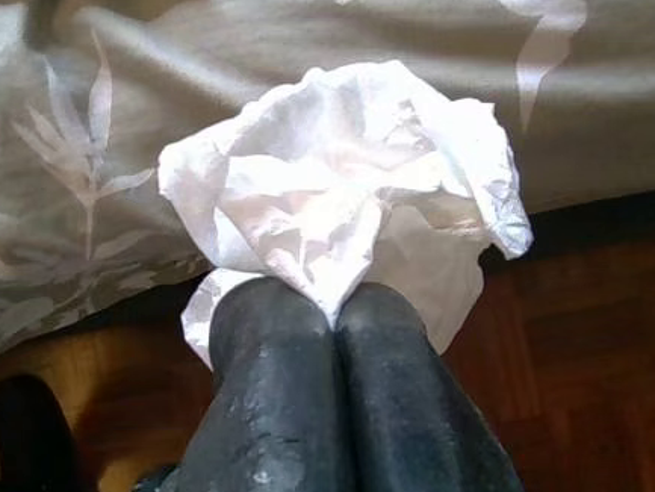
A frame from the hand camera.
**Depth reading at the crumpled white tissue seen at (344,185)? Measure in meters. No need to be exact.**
0.11

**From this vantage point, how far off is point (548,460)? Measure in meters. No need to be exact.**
0.67

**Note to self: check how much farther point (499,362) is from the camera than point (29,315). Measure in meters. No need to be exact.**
0.35

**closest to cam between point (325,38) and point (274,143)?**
point (274,143)

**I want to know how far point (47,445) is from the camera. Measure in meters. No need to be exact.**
0.63

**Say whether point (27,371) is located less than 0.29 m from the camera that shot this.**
Nope

